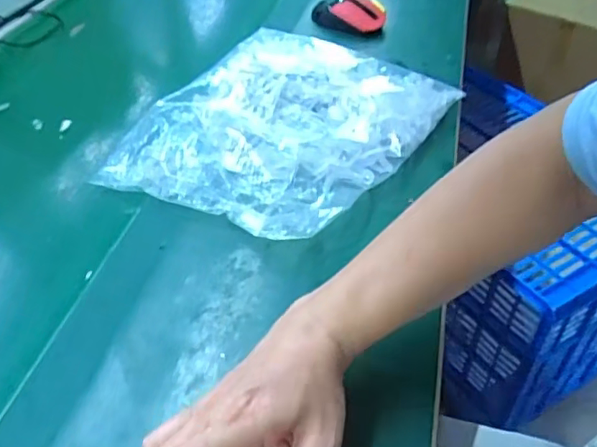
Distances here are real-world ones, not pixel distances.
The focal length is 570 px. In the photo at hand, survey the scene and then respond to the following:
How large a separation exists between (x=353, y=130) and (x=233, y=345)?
0.919ft

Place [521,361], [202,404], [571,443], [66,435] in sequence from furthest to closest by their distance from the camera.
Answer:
[571,443]
[521,361]
[66,435]
[202,404]

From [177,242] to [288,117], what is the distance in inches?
7.97

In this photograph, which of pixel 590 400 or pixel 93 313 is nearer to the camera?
pixel 93 313

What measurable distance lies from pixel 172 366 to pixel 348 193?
0.243 meters

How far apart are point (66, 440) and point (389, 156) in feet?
1.312

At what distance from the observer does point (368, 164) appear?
0.593 meters

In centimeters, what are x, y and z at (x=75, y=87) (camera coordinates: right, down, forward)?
(-55.5, -33.7, 136.8)

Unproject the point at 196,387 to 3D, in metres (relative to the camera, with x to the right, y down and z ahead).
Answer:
(-0.076, 0.121, 0.418)

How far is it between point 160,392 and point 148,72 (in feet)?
3.781

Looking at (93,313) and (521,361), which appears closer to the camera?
(93,313)

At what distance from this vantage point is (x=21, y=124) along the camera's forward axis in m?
0.827

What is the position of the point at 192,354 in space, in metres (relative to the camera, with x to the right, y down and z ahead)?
(-0.082, 0.101, 0.436)

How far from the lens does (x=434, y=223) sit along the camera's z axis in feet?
1.313

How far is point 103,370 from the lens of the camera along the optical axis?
421 millimetres

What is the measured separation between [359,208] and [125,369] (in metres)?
0.255

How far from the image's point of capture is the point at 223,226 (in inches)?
20.97

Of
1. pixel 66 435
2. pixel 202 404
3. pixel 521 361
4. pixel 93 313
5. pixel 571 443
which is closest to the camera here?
pixel 202 404

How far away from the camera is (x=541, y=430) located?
3.771 ft

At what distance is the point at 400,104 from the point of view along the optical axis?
0.647 m

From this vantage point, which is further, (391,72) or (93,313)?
(391,72)

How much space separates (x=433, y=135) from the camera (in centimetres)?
65.3

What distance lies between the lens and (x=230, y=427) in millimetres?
313
